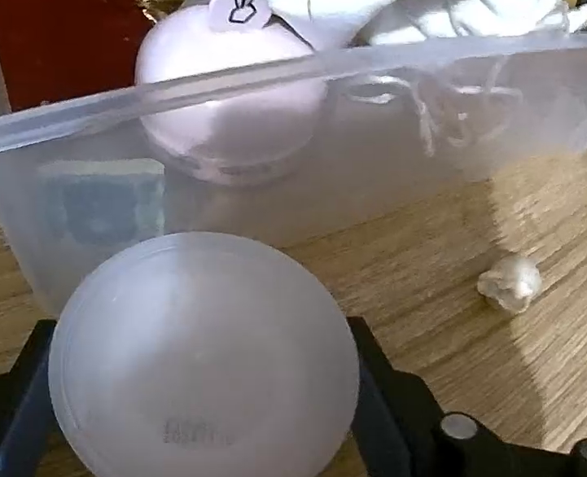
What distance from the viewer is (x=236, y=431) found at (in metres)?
0.088

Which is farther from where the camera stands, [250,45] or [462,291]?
[462,291]

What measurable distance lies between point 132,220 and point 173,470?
2.06 inches

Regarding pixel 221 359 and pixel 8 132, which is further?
pixel 221 359

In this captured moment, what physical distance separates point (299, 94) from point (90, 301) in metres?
0.059

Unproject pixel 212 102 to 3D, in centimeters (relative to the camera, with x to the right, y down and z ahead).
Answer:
(-1.4, -2.3, 8.2)

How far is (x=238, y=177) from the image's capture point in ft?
0.351

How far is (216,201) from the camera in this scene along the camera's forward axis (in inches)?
4.41

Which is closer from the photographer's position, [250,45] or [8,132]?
[8,132]

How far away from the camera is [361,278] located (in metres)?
0.155

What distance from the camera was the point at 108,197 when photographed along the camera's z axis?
9.1 centimetres

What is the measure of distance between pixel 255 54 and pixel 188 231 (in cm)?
5.7

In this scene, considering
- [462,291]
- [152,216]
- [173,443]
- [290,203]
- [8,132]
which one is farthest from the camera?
[462,291]

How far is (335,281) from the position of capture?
0.153 m

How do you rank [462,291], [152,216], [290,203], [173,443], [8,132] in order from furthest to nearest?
[462,291] > [290,203] > [152,216] > [173,443] > [8,132]

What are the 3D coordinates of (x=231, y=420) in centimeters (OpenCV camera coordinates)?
(-1.1, 3.4, 8.9)

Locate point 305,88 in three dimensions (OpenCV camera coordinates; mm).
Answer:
(3, -28, 91)

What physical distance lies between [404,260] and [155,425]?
0.338ft

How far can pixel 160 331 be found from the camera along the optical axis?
96mm

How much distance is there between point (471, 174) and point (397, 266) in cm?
5.4

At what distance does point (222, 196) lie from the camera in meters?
0.111

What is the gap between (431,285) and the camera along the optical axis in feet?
0.525

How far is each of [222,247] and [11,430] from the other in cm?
6.0
